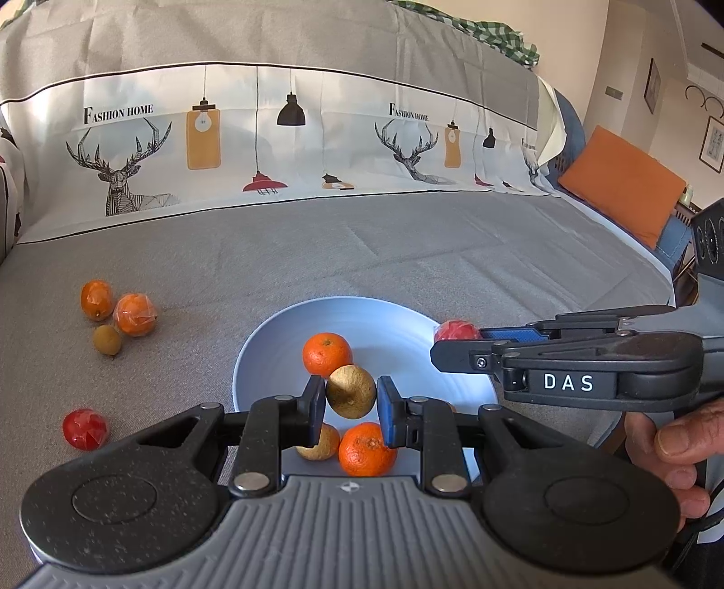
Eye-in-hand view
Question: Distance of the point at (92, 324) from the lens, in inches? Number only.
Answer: 9.7

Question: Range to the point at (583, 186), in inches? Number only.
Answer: 44.4

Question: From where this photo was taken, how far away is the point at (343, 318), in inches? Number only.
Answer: 12.0

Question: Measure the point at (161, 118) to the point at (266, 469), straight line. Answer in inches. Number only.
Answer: 23.1

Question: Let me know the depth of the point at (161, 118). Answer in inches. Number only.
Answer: 17.1

